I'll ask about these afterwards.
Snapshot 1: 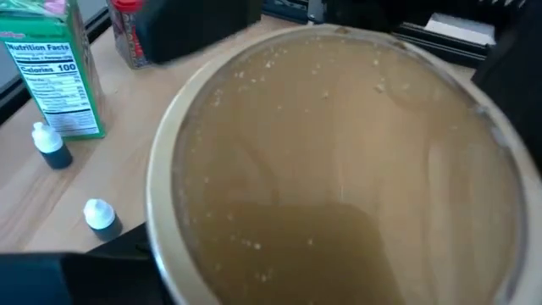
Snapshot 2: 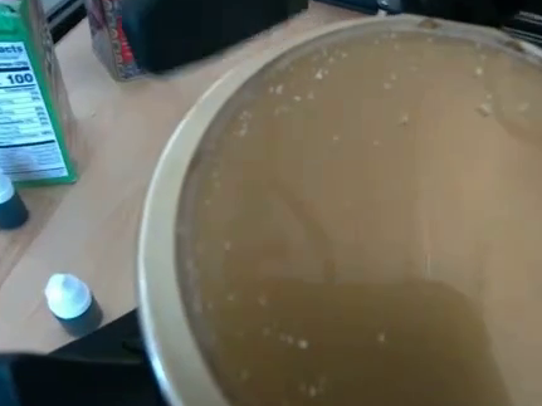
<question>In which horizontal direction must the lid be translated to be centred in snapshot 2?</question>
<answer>right</answer>
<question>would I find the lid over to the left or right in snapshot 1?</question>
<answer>left</answer>
